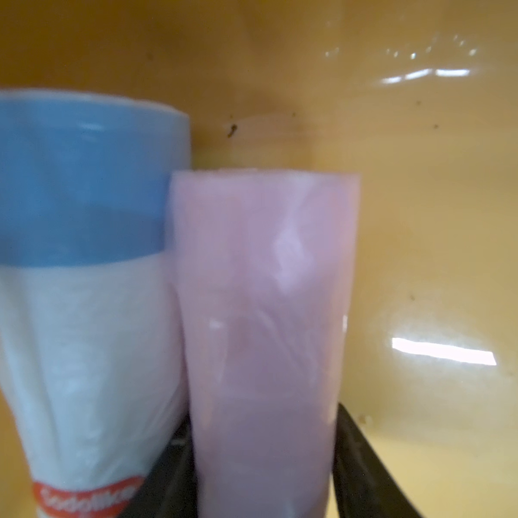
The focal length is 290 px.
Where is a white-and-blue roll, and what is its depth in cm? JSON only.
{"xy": [61, 268], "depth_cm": 5.6}
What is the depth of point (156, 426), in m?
0.068
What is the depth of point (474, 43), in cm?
6.9
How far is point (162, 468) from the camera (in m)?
0.068
